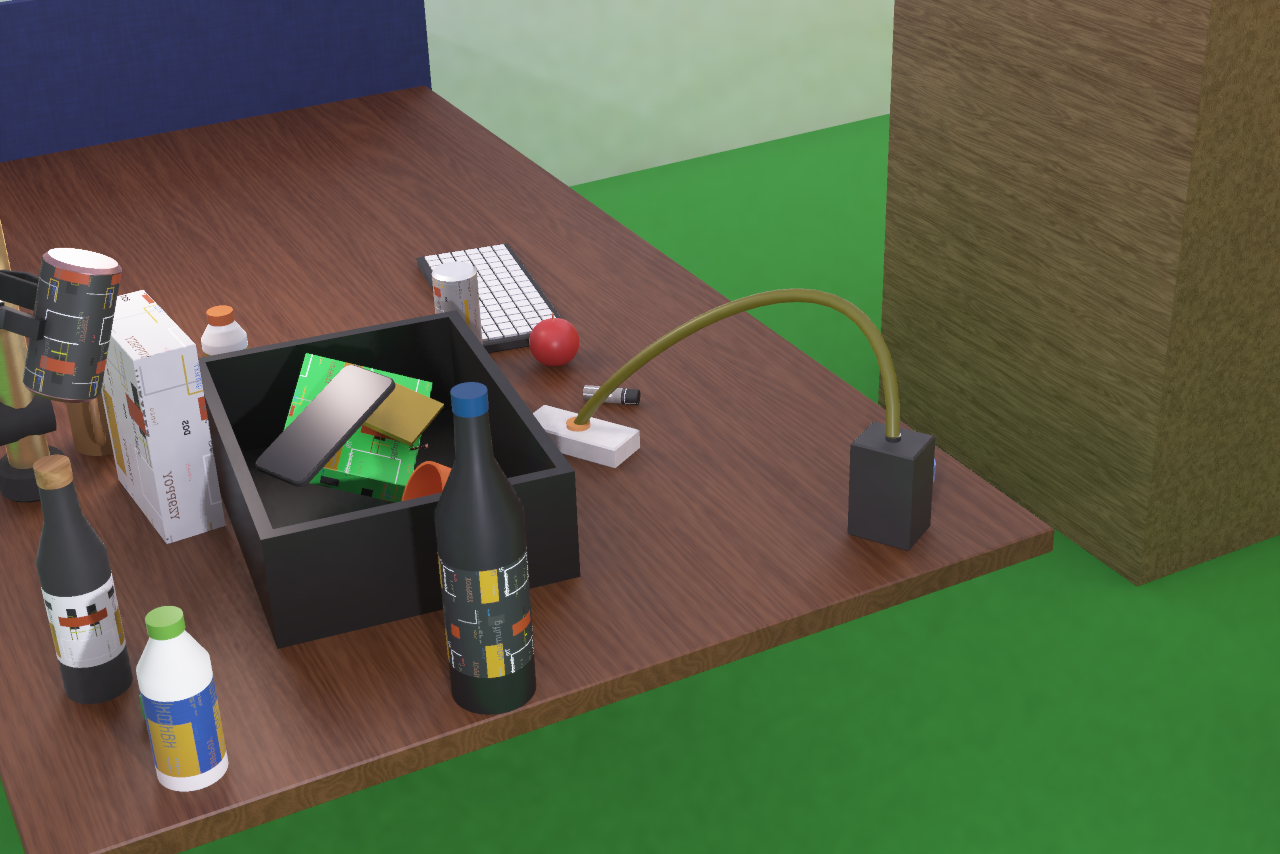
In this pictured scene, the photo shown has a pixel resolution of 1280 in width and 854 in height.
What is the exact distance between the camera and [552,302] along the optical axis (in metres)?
2.318

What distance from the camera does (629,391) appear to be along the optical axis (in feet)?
6.735

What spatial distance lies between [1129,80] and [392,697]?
5.321ft

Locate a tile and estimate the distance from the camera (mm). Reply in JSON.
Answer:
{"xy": [404, 415], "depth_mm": 1850}

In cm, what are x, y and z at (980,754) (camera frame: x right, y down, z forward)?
(49.4, 47.5, 258.0)

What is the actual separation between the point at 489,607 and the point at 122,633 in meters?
0.348

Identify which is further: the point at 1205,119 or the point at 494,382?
the point at 1205,119

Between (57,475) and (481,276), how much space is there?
0.942m

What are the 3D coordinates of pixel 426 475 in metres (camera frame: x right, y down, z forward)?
(-0.211, 0.048, 1.753)

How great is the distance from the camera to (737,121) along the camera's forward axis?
4821 mm

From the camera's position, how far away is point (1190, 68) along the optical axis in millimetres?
2539

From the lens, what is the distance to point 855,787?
8.282 ft

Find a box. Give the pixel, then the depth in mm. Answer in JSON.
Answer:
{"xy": [160, 420], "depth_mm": 1762}

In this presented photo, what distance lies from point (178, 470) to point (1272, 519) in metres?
1.988

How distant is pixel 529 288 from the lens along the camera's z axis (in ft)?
7.604

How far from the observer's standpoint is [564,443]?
195.4cm

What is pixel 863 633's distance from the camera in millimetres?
2852

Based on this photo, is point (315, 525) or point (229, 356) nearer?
point (315, 525)

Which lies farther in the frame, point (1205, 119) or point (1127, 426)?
point (1127, 426)
